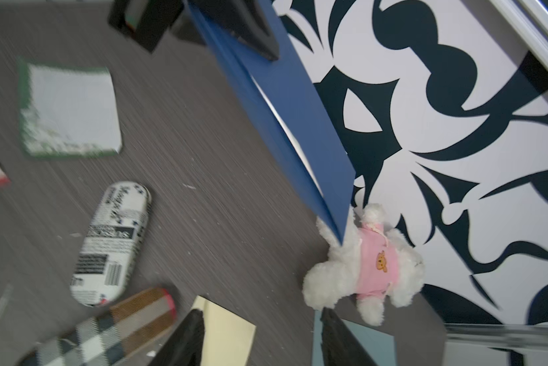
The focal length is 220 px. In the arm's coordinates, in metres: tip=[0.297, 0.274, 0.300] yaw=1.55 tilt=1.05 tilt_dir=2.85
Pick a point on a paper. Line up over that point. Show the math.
Paper: pixel (70, 123)
Going straight down, the gripper lands at: (182, 327)
Offset right in the picture: about -0.219 m
Offset up in the picture: about 0.255 m
Picture right, in the arm's axes = (cos(yaw), sin(yaw)) = (cos(1.55), sin(1.55)) = (0.021, 1.000)
Picture up, in the arm's axes = (-sin(yaw), cos(yaw)) = (-1.000, 0.021)
Move = offset right * picture right + offset up * picture up = -0.219 * (0.021, 1.000) + 0.255 * (-1.000, 0.021) = (-0.260, -0.214) m
Target = tip + move = (0.297, 0.274) + (-0.260, -0.214) = (0.037, 0.060) m
Distance to move = sqrt((-0.260)^2 + (-0.214)^2) = 0.337 m
Lined up before moving (within 0.02 m)? 0.337 >= 0.02, so no
